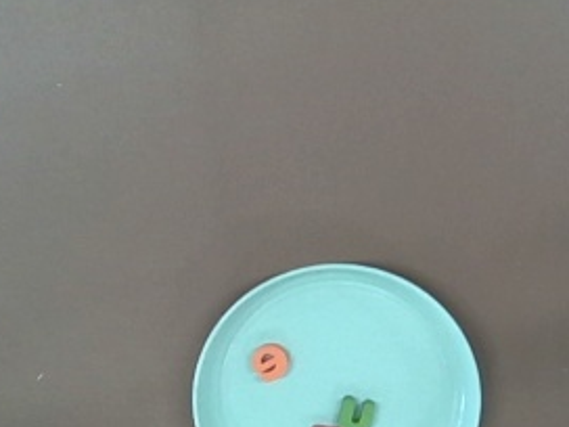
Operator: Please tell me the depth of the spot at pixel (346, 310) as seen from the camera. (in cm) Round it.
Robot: 56cm.
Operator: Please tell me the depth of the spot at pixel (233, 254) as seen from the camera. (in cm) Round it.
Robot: 57cm.
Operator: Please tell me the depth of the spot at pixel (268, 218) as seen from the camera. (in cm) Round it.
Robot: 56cm.
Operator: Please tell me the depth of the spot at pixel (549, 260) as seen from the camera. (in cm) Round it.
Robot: 55cm.
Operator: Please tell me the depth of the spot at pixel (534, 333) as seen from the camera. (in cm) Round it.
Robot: 56cm.
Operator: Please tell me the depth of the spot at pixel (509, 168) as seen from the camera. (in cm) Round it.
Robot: 54cm.
